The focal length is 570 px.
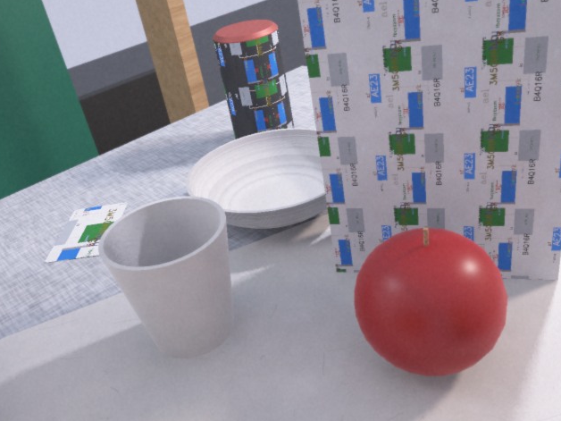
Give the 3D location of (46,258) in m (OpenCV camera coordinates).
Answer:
(-0.201, 0.041, 0.486)

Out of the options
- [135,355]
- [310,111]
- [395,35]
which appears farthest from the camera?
[310,111]

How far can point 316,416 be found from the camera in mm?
305

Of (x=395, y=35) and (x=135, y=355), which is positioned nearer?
(x=395, y=35)

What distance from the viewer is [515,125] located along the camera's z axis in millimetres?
314

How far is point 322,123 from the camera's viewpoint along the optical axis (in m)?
0.345

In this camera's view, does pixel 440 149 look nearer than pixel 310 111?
Yes

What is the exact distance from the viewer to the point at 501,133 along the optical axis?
12.56 inches

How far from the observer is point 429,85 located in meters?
0.315

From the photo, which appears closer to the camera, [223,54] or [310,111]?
[223,54]

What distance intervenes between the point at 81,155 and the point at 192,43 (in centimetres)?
120.5

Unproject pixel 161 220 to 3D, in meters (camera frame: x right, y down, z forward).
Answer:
(-0.079, 0.006, 0.374)

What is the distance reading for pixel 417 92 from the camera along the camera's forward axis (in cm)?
31.9

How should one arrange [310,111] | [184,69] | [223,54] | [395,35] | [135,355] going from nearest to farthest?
[395,35], [135,355], [223,54], [310,111], [184,69]

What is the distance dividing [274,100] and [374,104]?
0.844 feet

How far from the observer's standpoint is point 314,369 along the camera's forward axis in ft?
1.093

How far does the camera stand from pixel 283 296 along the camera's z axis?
1.292 ft

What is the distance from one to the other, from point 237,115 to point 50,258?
0.753 ft

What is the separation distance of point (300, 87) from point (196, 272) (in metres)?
0.480

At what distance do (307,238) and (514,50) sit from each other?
0.213 meters

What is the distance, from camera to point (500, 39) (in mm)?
292

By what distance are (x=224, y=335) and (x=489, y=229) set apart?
181 millimetres

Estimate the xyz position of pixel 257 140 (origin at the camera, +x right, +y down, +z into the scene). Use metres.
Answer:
(-0.022, -0.067, 0.545)
